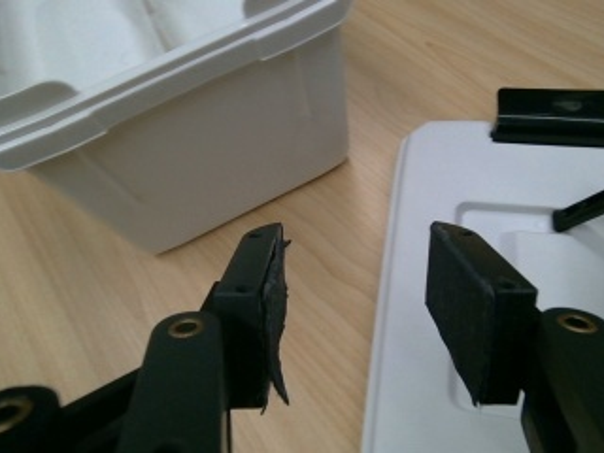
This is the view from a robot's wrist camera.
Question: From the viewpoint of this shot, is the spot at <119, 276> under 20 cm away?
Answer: no

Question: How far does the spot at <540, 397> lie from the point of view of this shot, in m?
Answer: about 0.065 m

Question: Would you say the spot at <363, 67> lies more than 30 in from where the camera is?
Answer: no

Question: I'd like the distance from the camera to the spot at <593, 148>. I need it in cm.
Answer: about 22.9 cm

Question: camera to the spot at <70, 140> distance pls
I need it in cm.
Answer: about 16.8 cm

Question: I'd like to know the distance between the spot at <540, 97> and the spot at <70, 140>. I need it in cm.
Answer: about 24.9 cm

